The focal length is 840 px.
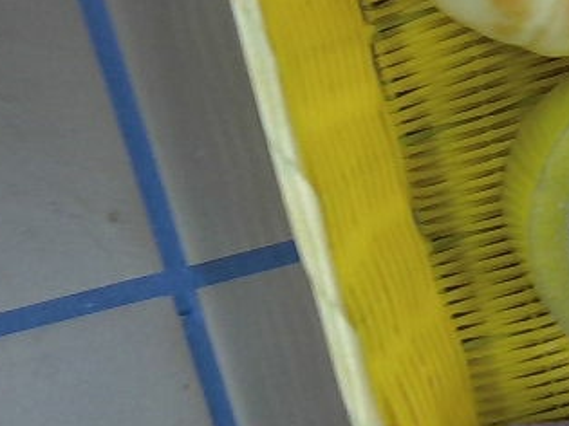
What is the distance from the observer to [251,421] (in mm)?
362

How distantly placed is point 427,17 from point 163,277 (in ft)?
0.49

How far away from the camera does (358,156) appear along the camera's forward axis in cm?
29.9

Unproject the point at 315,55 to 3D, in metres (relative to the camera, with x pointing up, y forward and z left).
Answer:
(0.054, 0.284, -0.010)

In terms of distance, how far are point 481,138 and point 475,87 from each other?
0.065ft

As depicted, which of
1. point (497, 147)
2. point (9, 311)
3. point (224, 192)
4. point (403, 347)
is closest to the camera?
point (403, 347)

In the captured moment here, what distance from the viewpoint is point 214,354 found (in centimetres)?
35.7

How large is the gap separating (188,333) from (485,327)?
0.400ft

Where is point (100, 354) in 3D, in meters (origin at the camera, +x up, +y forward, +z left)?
(-0.059, 0.363, 0.076)

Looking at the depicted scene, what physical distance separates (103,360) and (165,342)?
1.07 inches

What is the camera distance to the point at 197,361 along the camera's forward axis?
35.9 centimetres

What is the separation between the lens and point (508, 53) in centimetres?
31.1

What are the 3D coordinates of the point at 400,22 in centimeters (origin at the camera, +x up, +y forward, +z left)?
(7.2, 31.4, -4.4)

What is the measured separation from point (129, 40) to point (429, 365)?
0.17 metres

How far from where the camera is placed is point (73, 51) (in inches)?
13.15

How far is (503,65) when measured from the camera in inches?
12.36

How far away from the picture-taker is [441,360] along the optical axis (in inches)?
12.59

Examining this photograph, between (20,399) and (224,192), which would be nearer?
(224,192)

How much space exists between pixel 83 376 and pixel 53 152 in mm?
95

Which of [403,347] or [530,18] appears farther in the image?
[403,347]

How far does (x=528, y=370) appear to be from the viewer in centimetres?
33.6

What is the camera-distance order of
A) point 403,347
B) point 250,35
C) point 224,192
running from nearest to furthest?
point 250,35, point 403,347, point 224,192

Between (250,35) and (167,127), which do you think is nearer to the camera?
(250,35)
